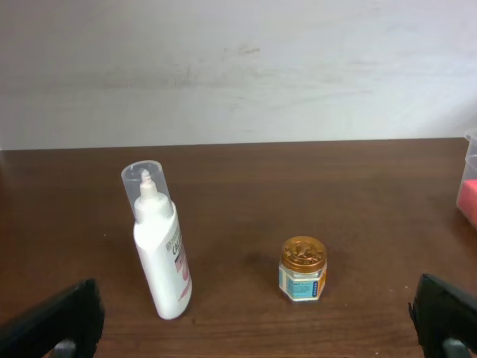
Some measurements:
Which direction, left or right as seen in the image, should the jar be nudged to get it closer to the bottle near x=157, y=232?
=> left
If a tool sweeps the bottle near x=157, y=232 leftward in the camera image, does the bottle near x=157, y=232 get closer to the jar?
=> no
